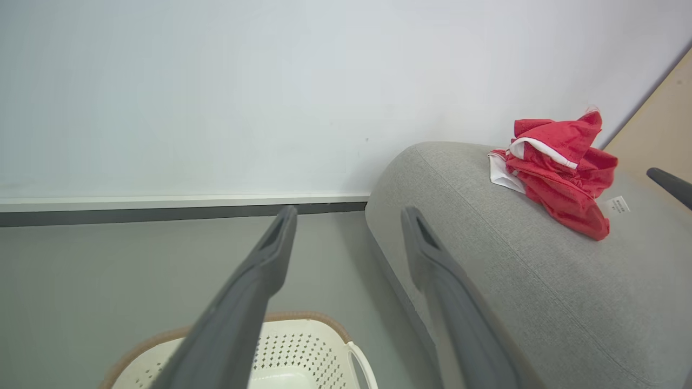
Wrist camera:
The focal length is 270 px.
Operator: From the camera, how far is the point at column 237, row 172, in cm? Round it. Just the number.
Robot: 59
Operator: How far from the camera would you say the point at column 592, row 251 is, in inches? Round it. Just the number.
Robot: 15
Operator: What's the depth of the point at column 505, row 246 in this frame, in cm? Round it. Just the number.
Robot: 38
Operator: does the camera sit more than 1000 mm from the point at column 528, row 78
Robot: no
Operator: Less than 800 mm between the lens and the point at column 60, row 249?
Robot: yes
